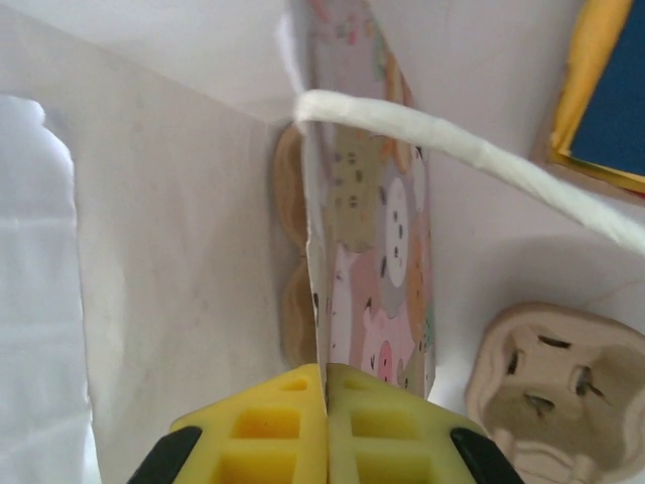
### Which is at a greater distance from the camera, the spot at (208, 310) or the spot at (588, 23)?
spot at (208, 310)

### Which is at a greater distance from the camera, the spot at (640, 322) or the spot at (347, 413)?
spot at (640, 322)

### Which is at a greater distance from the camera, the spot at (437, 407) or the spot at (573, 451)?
spot at (573, 451)

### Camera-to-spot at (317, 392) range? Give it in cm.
7.5

